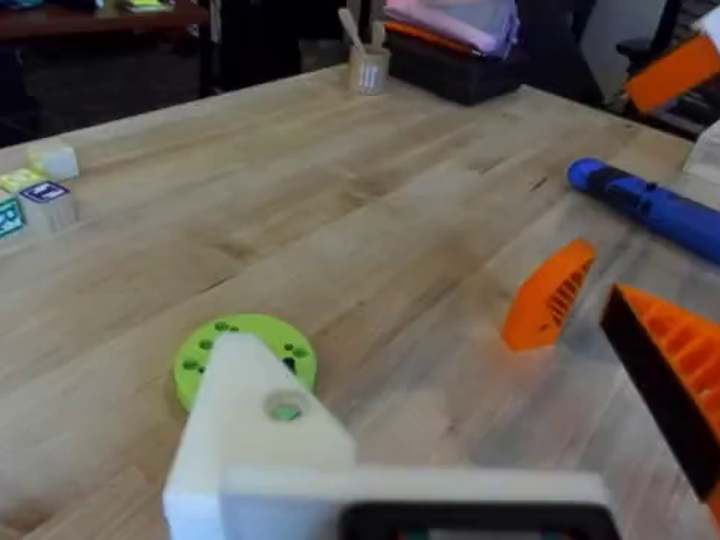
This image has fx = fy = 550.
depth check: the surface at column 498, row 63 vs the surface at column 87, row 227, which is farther the surface at column 498, row 63
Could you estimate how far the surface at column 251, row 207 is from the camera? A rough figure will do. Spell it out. fifty-two centimetres
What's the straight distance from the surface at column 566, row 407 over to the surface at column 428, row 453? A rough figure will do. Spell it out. eleven centimetres
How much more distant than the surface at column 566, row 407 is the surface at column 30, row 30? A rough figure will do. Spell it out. eighty-four centimetres
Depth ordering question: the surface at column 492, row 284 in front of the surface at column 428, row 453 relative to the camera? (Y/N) N
